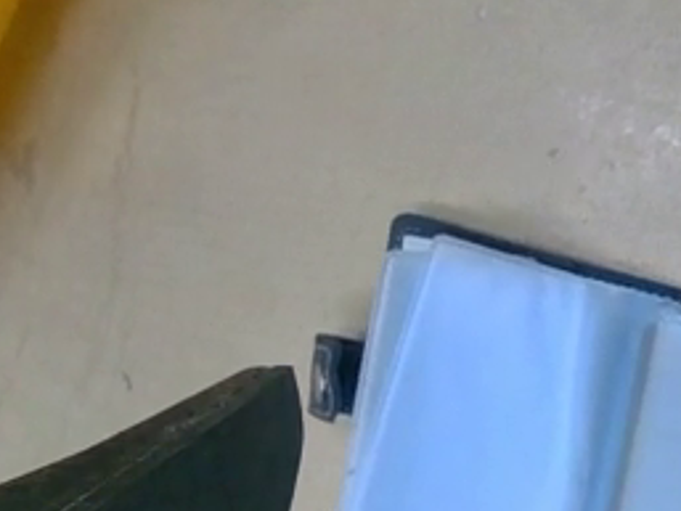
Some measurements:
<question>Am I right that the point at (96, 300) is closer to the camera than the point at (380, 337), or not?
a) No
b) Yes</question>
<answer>a</answer>
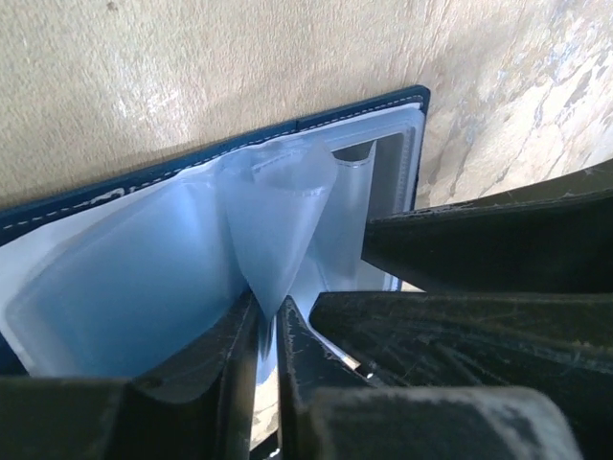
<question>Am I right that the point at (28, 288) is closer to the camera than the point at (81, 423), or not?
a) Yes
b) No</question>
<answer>b</answer>
